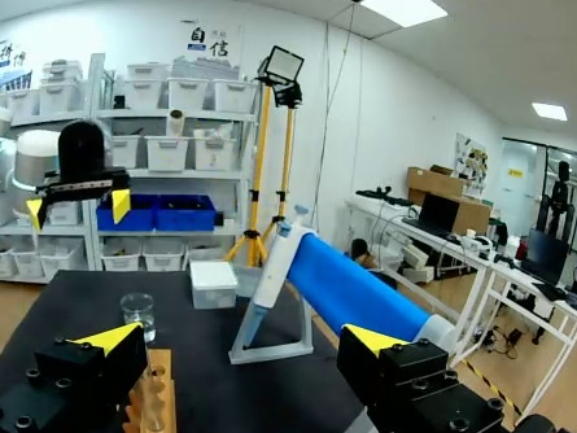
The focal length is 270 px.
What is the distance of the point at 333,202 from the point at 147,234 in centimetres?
188.9

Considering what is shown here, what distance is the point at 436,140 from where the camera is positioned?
3.34 metres

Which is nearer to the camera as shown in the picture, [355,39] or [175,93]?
[175,93]

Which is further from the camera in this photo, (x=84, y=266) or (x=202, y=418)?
(x=84, y=266)

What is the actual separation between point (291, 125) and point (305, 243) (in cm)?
186.6

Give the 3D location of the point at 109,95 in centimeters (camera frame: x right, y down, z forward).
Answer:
(-138.8, -101.9, 170.3)

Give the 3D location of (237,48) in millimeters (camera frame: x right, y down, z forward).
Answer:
(-397, -1540, 2132)

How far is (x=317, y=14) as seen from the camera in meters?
2.23

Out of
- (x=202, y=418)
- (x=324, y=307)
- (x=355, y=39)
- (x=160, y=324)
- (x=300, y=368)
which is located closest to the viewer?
(x=324, y=307)

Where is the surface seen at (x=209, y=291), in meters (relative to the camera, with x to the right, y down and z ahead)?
(-0.177, 0.169, 0.586)

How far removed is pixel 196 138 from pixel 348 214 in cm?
187.9

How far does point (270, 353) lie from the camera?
46.5 centimetres

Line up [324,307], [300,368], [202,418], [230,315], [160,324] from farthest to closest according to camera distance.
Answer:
[230,315] > [160,324] > [300,368] > [202,418] > [324,307]

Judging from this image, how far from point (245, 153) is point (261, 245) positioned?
79.7 cm

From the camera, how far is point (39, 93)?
119.6 cm

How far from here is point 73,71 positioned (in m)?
1.31

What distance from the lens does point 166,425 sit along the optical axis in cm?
21.0

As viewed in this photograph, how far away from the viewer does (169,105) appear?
5.388 ft

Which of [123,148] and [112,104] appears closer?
[123,148]

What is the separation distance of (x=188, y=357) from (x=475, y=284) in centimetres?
164.8

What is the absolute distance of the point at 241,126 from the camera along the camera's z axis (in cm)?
217.7

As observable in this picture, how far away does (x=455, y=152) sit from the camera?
359.1cm

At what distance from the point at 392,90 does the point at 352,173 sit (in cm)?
119.6
